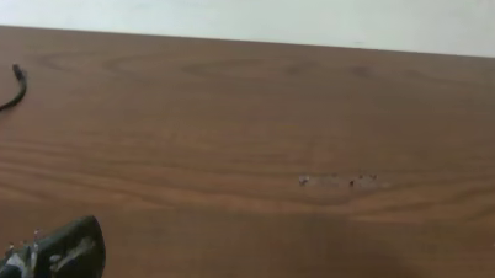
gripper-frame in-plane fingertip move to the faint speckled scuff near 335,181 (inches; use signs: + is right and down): 1, 5
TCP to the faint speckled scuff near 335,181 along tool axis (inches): 9
